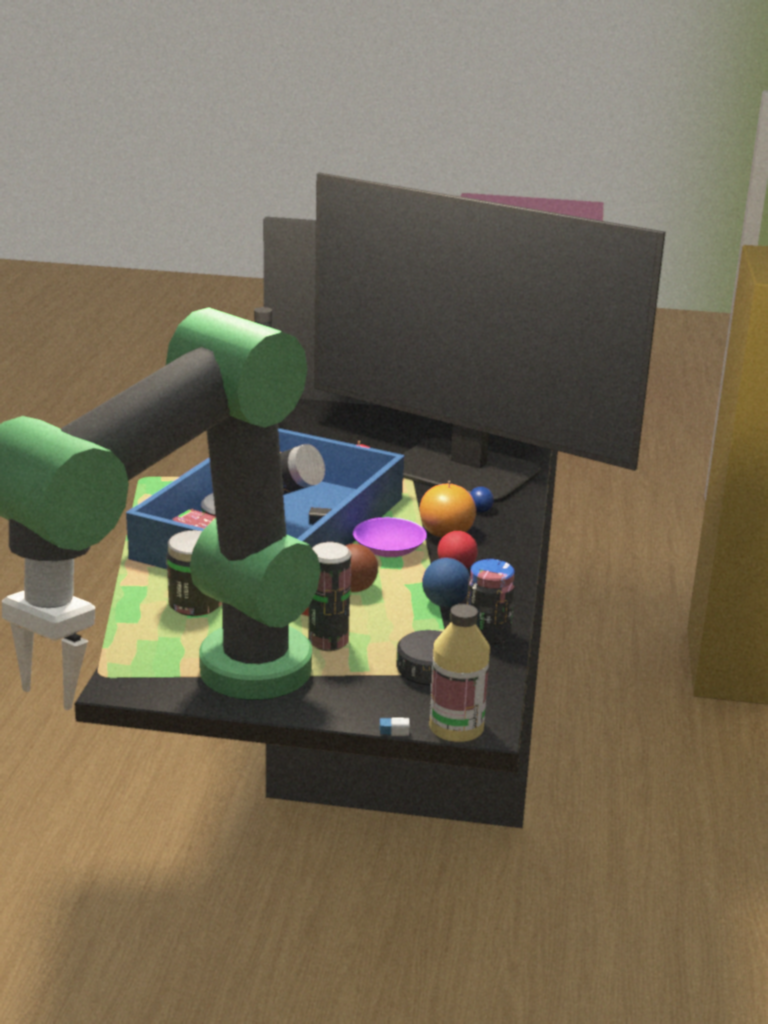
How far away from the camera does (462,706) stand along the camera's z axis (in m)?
1.621

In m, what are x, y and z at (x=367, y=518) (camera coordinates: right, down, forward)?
(-0.025, 0.010, 2.125)

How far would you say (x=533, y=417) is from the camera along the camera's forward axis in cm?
223.2

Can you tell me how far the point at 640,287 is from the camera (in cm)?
205.7

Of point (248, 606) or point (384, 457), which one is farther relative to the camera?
point (384, 457)

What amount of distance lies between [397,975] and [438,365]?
3.670 feet

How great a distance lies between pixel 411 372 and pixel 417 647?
69.2cm

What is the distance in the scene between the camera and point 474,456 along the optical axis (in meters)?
2.331

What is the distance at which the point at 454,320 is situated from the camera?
2.247m

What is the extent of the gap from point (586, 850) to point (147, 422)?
5.837 ft

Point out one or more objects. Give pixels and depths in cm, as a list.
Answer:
- ball (458, 548): 199.2 cm
- can (331, 599): 177.6 cm

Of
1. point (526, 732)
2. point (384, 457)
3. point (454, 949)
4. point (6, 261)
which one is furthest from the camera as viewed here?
point (6, 261)

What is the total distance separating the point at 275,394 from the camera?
154.8 centimetres

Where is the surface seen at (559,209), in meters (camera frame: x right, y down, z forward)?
(0.661, -1.140, 5.317)

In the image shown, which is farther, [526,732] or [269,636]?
[526,732]

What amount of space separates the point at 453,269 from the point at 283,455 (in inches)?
16.82

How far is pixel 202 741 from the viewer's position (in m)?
3.211

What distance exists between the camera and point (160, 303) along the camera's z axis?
20.275ft
